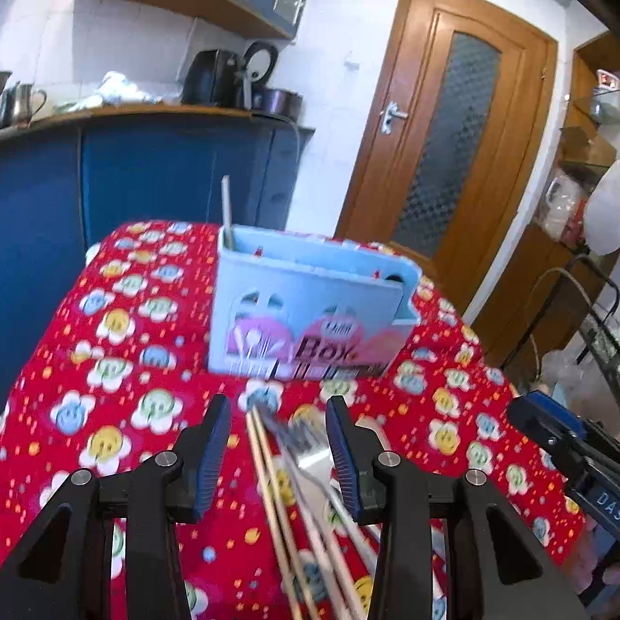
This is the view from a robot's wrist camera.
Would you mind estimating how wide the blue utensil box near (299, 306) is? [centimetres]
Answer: 12.9 cm.
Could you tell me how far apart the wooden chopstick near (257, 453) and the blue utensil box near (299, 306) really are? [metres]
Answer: 0.112 m.
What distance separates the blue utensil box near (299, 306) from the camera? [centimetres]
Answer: 21.8 cm.
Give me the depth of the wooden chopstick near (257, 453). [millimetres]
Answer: 199 mm.
